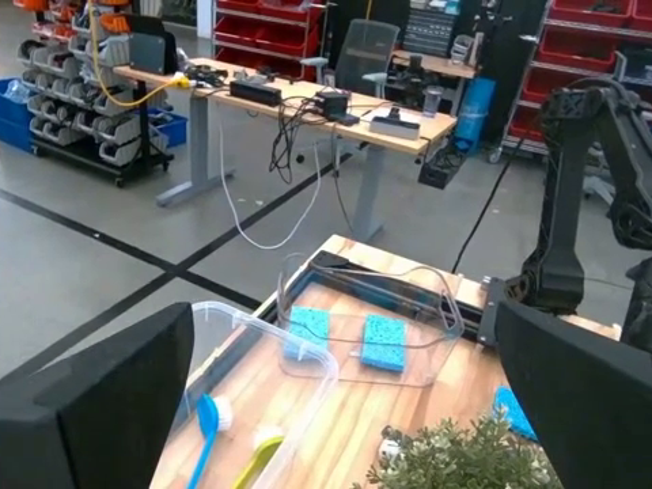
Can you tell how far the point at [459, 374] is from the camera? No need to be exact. 66 cm
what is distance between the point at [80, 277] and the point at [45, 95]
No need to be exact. 156 cm
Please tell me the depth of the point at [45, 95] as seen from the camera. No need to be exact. 283 cm
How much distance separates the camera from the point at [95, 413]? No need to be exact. 6 cm
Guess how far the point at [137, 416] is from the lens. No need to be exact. 8 cm
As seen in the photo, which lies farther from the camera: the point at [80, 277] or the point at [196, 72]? the point at [196, 72]
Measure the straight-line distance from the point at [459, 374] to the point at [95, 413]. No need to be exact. 67 cm
